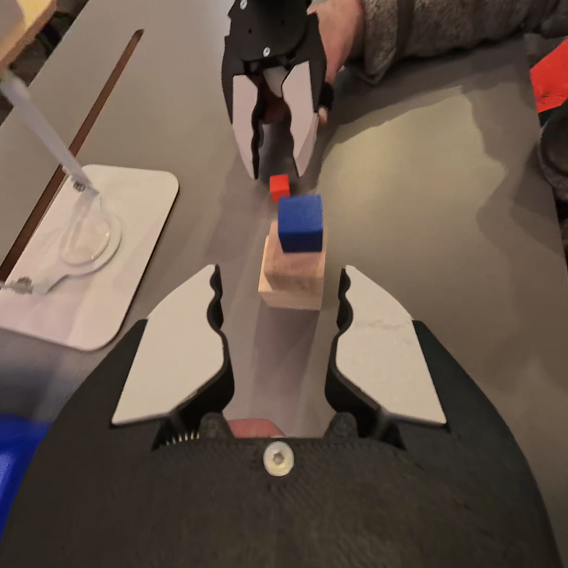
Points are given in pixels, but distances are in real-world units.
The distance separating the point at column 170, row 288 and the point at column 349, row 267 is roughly 0.209 metres.
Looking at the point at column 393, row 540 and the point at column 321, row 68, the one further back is the point at column 321, row 68.
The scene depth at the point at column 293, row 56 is 0.230 metres.
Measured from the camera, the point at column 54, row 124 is 0.385 metres away.
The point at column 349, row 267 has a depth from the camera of 0.121 metres.
